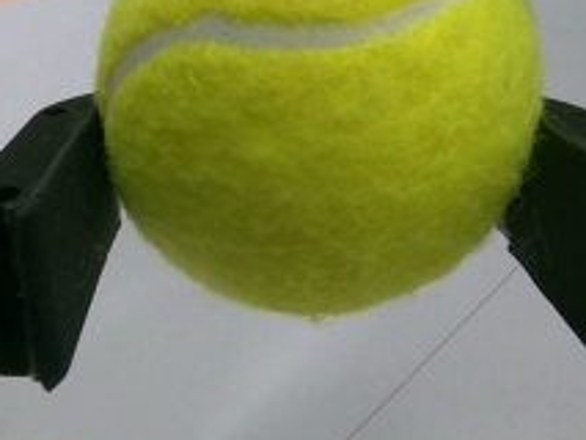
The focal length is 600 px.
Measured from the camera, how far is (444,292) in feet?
0.854

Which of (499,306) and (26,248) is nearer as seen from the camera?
(26,248)

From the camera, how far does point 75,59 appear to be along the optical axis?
12.32 inches

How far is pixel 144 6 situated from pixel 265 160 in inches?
0.87

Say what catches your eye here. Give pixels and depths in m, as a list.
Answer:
- ball (320, 86): 0.058 m

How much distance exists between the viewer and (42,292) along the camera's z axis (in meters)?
0.072

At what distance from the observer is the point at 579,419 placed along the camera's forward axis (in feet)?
0.774

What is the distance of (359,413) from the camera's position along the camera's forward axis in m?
0.221

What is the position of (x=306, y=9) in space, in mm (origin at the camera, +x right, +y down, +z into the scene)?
(1, -21, 58)

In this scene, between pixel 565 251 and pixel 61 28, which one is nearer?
pixel 565 251

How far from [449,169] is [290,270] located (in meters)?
0.021

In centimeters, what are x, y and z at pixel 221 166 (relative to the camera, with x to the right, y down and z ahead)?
(-0.8, -0.6, 6.3)

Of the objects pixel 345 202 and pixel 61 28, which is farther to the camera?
pixel 61 28

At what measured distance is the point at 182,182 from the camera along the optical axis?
0.215 feet

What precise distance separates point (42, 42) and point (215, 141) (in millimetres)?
299

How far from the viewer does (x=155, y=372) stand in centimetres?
21.7

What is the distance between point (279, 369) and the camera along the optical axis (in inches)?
8.89
